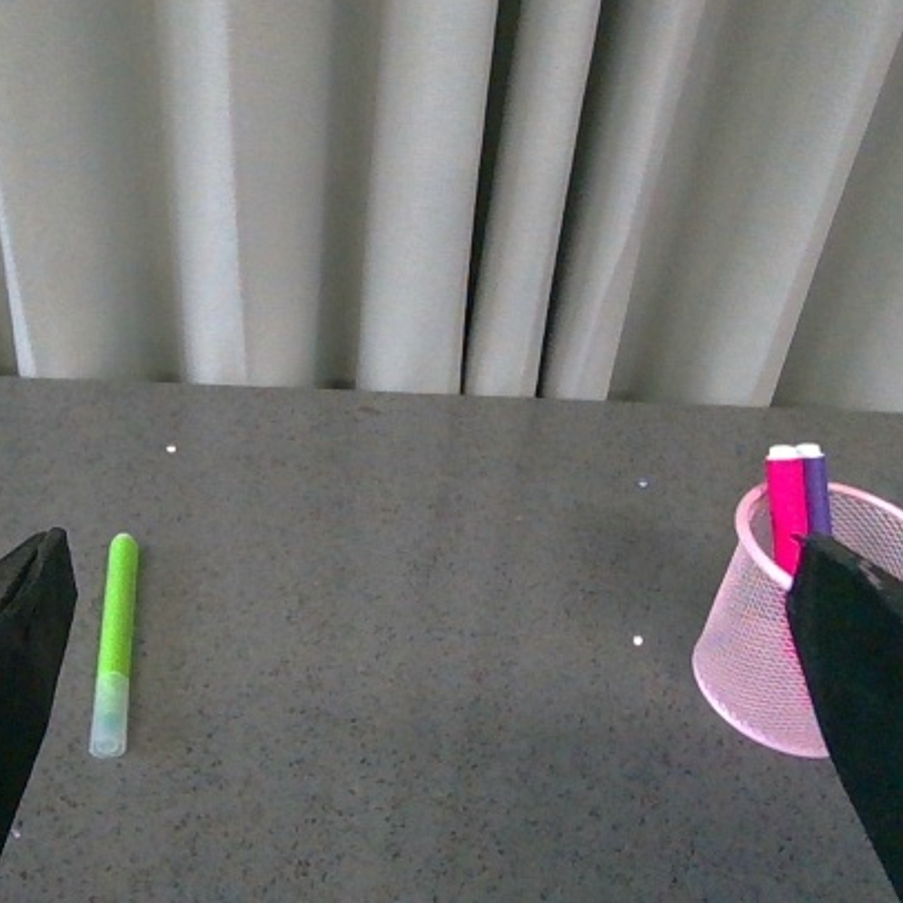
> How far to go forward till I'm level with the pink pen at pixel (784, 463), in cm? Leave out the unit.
24.7
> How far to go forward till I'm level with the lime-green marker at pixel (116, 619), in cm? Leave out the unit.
24.7
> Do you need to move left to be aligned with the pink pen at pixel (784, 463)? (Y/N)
N.
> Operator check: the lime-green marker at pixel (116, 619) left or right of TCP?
left
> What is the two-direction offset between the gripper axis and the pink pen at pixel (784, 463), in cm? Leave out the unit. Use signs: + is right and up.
18.9, -16.0
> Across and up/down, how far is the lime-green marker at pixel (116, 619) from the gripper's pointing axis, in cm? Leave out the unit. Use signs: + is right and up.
-12.1, -25.5
